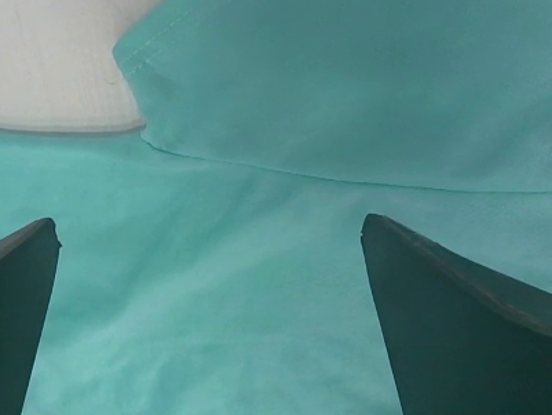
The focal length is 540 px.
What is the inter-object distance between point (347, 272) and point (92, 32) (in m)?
0.157

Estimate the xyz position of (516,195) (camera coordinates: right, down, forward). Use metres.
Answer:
(0.087, -0.005, 0.205)

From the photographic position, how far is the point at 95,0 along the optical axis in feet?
0.725

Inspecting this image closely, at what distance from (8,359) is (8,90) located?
0.614 ft

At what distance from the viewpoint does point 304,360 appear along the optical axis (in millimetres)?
264

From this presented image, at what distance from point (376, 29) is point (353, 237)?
86 millimetres

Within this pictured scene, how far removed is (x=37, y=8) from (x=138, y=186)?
9.6 centimetres

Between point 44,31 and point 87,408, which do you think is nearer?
point 44,31

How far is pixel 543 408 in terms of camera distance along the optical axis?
76 mm

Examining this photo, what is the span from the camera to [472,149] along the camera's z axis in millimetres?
203

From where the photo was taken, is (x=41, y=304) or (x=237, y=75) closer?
(x=41, y=304)

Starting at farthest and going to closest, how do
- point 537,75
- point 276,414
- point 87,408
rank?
1. point 87,408
2. point 276,414
3. point 537,75

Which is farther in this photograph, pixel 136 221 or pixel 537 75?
pixel 136 221

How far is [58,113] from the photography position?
251 mm

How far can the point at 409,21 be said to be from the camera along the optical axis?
0.631 feet

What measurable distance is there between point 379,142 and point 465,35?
0.159ft

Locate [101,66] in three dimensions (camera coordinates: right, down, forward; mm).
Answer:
(-81, -66, 234)

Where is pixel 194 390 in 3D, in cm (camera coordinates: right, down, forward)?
(-4.4, 9.7, 29.0)

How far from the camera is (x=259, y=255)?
0.811 ft

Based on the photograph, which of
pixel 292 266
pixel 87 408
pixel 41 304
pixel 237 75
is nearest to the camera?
pixel 41 304

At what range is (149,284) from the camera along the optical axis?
27.1 cm

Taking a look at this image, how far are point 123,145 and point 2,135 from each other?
7.4 centimetres

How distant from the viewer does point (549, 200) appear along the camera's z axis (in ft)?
0.667
